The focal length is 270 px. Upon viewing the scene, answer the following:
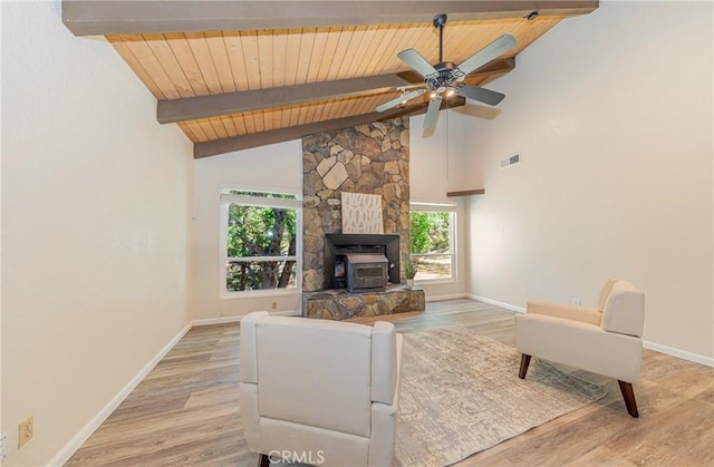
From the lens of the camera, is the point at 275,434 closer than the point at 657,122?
Yes

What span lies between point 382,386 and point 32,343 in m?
1.69

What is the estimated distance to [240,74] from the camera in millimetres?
2557

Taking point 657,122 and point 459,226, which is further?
point 459,226

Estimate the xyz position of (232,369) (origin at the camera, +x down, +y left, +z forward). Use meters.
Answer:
(1.33, 1.21, 2.66)

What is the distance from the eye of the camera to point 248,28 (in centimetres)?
175

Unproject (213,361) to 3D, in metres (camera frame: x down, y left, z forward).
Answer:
(1.32, 1.48, 2.81)

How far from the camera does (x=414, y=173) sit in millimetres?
5574

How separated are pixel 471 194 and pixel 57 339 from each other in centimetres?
580

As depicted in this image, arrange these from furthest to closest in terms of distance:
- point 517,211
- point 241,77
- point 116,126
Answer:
1. point 517,211
2. point 241,77
3. point 116,126

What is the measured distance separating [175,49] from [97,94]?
0.65 meters

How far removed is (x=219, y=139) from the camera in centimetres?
400

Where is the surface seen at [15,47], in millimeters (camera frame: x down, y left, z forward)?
(-849, 1558, 1241)

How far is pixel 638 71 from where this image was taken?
320 centimetres

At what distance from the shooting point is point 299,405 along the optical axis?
4.23ft

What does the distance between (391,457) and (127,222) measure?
95.7 inches

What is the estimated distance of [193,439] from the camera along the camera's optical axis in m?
1.70

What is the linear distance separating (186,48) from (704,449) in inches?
171

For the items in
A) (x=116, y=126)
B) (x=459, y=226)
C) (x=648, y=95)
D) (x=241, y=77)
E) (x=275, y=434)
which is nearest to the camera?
(x=275, y=434)

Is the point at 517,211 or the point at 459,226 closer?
the point at 517,211

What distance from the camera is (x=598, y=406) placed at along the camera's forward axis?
2.04 m

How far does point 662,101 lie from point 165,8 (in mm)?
4702

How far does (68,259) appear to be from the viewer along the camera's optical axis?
5.03ft
